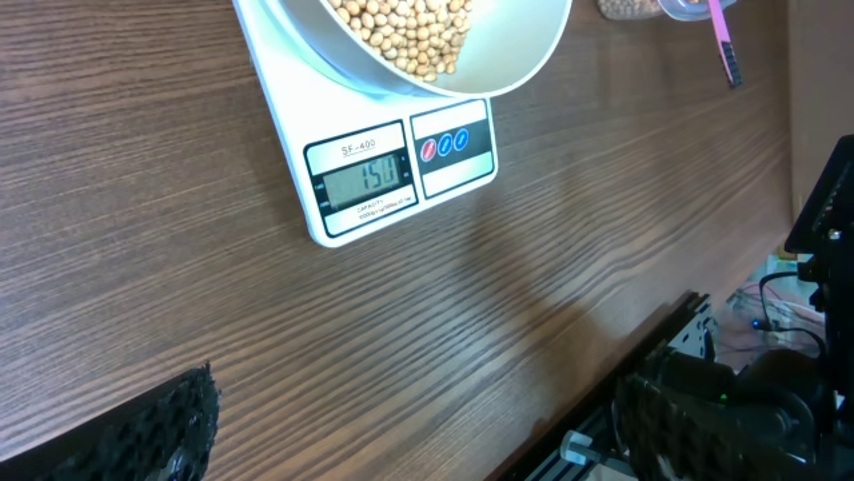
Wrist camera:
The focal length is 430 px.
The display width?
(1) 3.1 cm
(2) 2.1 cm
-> (2) 2.1 cm
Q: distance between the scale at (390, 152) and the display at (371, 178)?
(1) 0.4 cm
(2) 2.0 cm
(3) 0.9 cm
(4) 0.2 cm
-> (2) 2.0 cm
